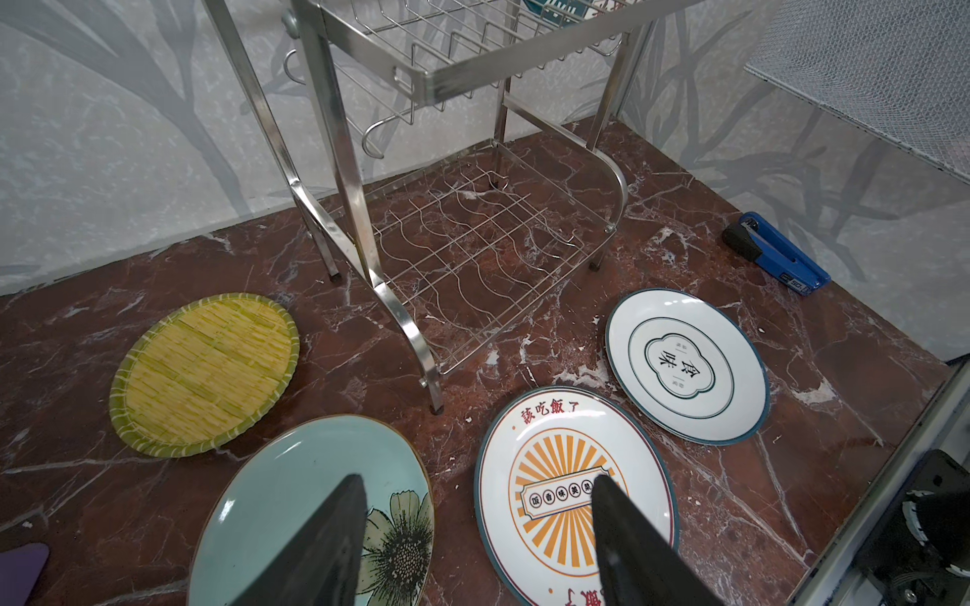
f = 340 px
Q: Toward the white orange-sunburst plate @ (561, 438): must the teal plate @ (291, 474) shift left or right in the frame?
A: right
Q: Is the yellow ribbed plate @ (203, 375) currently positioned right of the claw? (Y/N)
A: N
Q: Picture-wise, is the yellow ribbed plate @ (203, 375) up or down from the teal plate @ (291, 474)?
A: up
